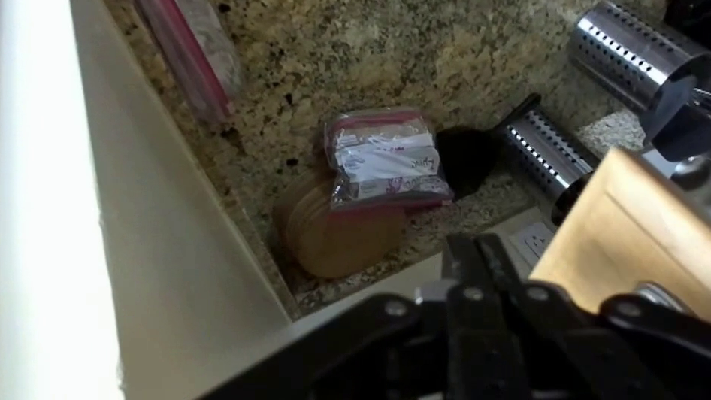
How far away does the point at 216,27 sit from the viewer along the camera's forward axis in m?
0.595

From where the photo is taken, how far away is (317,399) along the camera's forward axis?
94 millimetres

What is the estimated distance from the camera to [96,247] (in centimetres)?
21.5

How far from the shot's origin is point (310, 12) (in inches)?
25.51

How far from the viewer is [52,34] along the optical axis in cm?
33.2

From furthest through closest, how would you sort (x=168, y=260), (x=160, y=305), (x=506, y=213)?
(x=506, y=213), (x=168, y=260), (x=160, y=305)

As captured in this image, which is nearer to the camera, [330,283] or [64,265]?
[64,265]

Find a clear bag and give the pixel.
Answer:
(385, 159)

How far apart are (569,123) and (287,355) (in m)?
0.955

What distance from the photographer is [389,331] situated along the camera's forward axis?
0.111 metres

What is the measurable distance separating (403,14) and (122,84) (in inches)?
15.60

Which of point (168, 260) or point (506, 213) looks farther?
point (506, 213)

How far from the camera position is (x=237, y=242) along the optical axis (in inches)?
27.16

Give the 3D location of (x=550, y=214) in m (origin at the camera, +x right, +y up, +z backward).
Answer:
(0.305, -0.023, -0.849)

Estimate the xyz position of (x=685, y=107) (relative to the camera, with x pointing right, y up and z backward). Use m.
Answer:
(0.429, 0.121, -0.707)

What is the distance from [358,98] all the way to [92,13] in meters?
0.387

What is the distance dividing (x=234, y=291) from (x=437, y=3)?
0.446 meters

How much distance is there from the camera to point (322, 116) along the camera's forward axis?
0.749 meters
